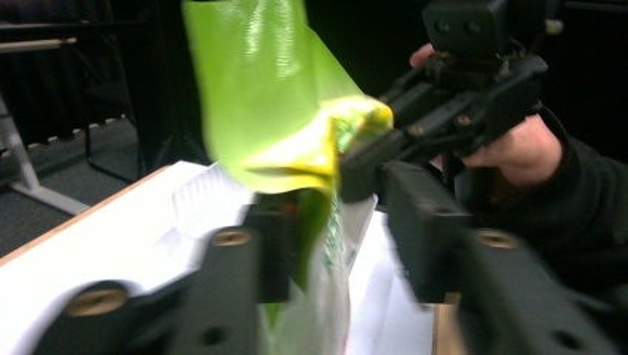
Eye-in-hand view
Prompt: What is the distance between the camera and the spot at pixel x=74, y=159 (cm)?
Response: 188.9 cm

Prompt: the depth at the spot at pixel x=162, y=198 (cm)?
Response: 53.3 cm

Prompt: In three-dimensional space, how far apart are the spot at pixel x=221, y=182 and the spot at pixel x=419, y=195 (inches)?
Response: 16.6 in

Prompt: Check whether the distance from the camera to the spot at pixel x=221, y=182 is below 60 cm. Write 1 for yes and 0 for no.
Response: 1

